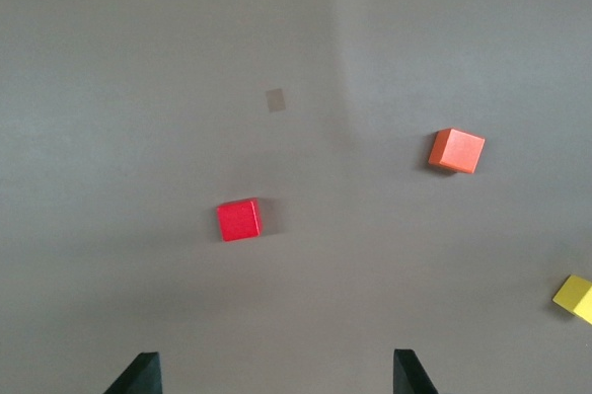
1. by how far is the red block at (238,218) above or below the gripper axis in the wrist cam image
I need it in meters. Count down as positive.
-0.020
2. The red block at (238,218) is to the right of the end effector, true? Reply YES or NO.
NO
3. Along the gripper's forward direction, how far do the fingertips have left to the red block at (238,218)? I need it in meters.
0.361
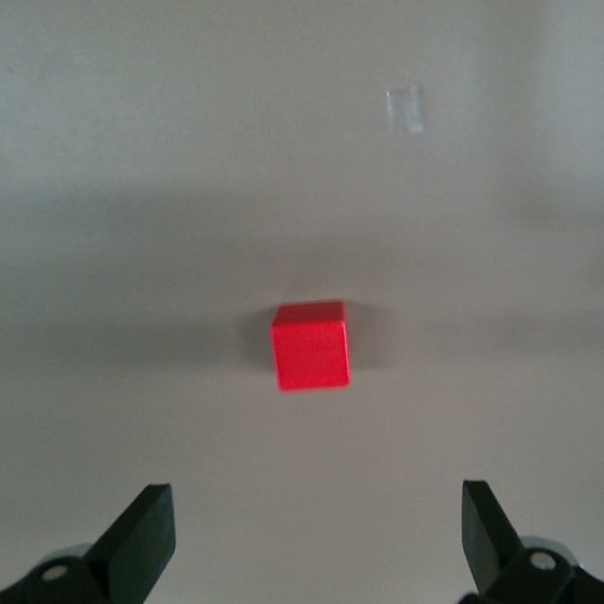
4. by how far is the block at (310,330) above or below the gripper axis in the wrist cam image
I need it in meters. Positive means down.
-0.034
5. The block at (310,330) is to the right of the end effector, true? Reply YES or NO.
NO
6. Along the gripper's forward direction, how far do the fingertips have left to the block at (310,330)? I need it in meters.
0.159
